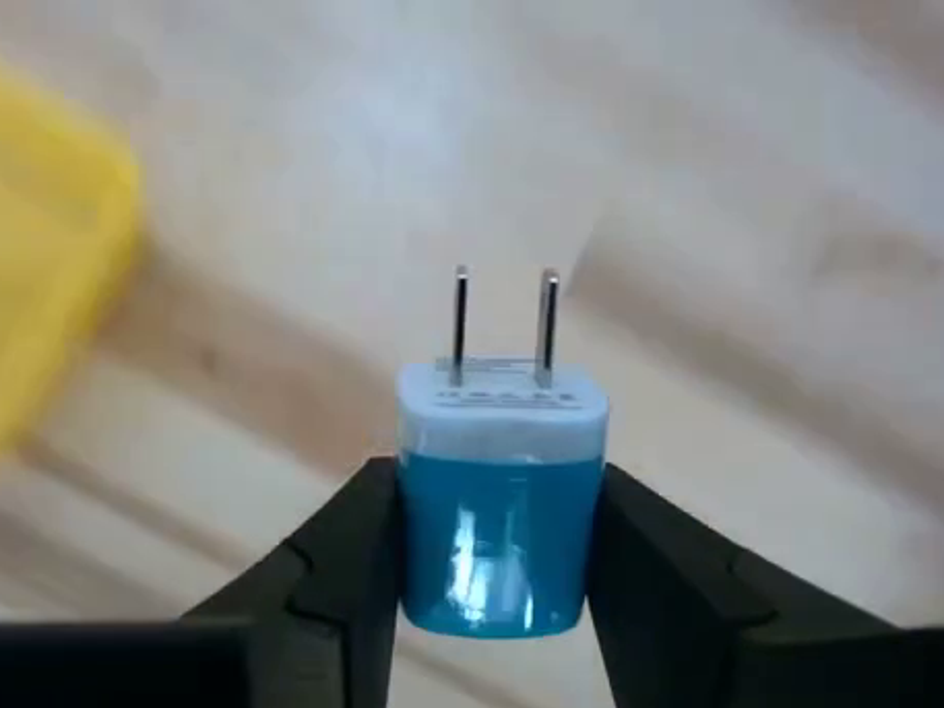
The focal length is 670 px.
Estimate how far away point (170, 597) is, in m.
0.227
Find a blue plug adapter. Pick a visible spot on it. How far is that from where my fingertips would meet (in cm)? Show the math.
Where the fingertips would meet: pixel (492, 490), depth ≈ 10.9 cm
Blue plug adapter: pixel (502, 415), depth ≈ 8.8 cm
Forward = object depth - fingertip depth = 8.8 - 10.9 = -2.1 cm
Right of the fingertips ≈ -0.1 cm
Down from the fingertips ≈ -1.3 cm
Total distance = sqrt(forward^2 + right^2 + down^2) = sqrt((-2.1)^2 + (-0.1)^2 + (-1.3)^2) = 2.5 cm
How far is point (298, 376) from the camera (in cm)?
23.1
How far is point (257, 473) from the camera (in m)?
0.229
